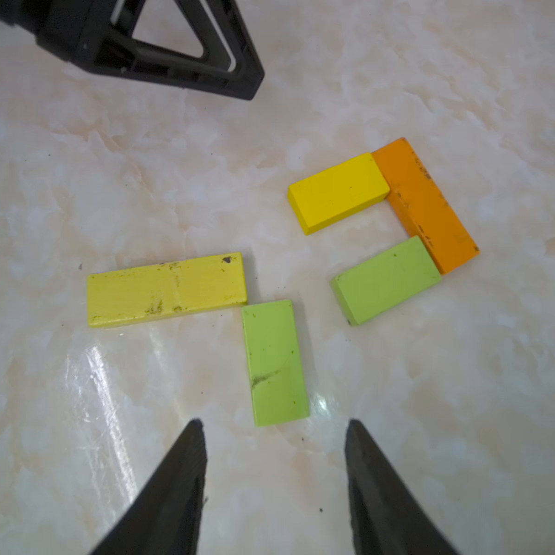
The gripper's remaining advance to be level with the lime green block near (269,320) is 3.3 inches.
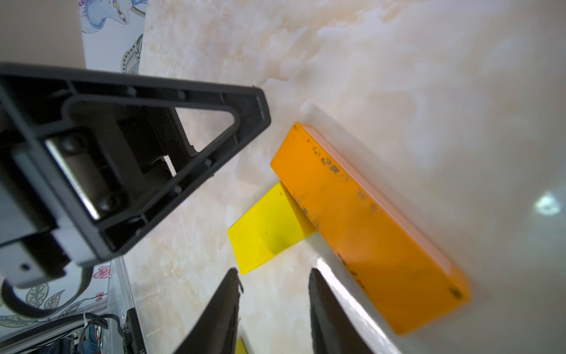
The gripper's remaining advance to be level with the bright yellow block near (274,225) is 0.9 inches.
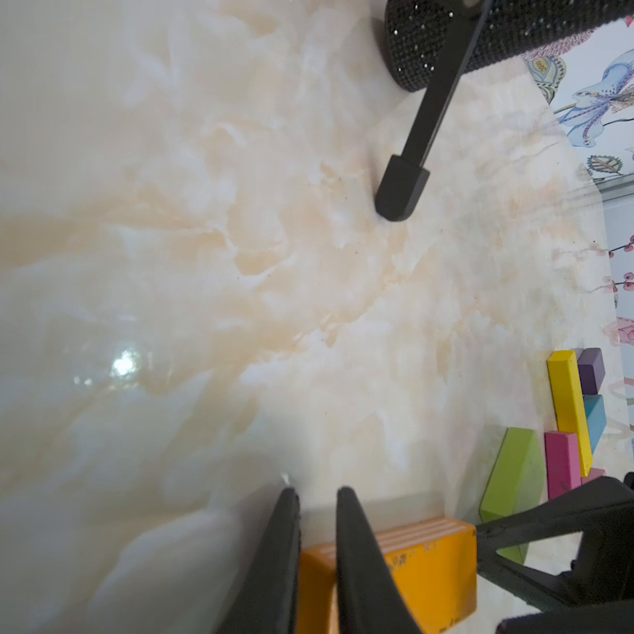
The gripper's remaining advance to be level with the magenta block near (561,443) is 5.0 inches.
